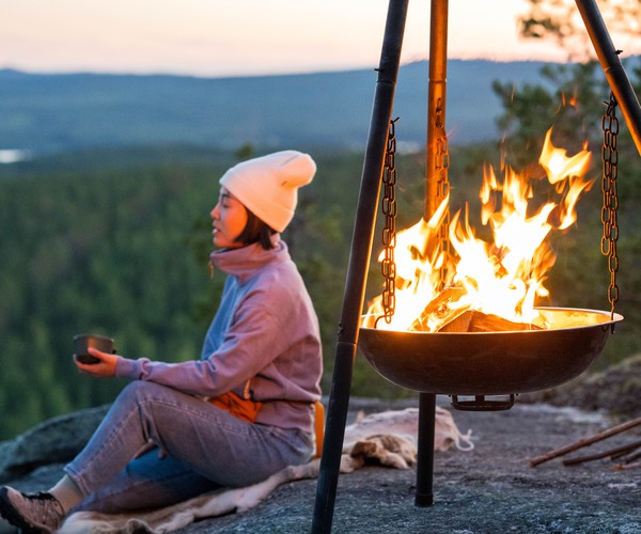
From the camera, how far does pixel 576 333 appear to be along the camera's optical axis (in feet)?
9.05

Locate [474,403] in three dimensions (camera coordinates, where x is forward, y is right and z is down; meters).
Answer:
(2.92, 0.46, 0.40)

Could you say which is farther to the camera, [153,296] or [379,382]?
[153,296]

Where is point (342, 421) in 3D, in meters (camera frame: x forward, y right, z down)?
(2.67, 0.06, 0.42)

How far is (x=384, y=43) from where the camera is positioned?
282 cm

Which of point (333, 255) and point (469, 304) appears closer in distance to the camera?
point (469, 304)

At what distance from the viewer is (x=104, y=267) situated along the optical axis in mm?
57406

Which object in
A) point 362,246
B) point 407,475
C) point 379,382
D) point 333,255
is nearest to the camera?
point 362,246

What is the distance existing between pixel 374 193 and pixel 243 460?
145 cm

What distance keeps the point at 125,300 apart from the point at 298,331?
5113cm

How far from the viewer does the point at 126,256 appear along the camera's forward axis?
189 ft

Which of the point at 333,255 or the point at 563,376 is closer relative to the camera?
the point at 563,376

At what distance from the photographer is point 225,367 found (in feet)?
12.0

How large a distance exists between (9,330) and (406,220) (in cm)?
4656

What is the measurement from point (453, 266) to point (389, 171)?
93 cm

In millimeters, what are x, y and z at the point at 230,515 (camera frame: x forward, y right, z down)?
(3727, -340, 935)

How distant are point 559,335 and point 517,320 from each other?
0.97 feet

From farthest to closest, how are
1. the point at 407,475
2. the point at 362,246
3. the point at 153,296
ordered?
the point at 153,296 → the point at 407,475 → the point at 362,246

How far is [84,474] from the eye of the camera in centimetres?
356

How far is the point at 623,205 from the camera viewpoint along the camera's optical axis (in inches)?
393

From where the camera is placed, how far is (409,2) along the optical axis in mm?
2873

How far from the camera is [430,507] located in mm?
3480

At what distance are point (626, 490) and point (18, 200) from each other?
209ft
